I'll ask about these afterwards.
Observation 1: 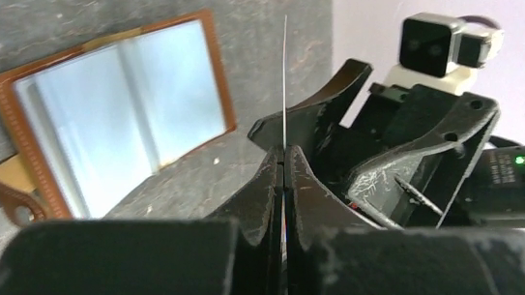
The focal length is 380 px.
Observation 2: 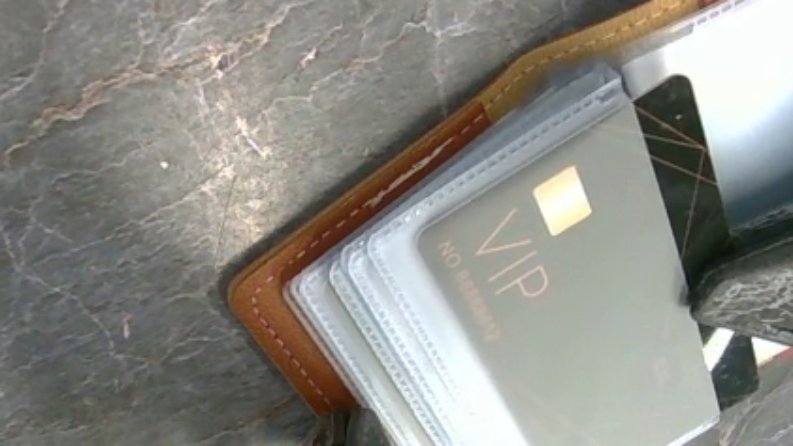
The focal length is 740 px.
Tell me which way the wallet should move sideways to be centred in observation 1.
right
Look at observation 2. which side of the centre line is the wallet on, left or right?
right
